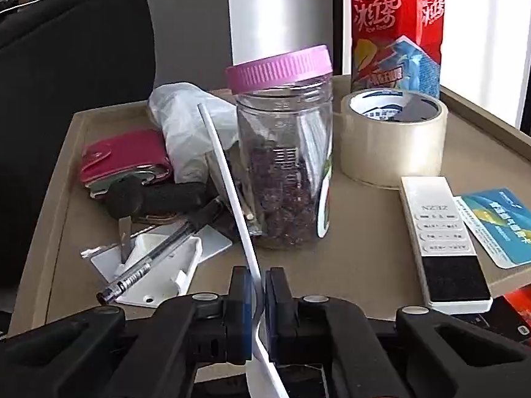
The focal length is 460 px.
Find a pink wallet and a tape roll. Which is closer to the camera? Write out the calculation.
Pink wallet: pixel (139, 154), depth ≈ 37.6 cm
Tape roll: pixel (394, 132), depth ≈ 33.6 cm
Compare the depths: 33.6 < 37.6
Answer: tape roll
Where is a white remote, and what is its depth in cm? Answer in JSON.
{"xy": [449, 270], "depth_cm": 24.6}
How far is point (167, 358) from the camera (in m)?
0.075
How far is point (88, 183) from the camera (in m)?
0.344
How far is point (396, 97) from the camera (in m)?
0.400
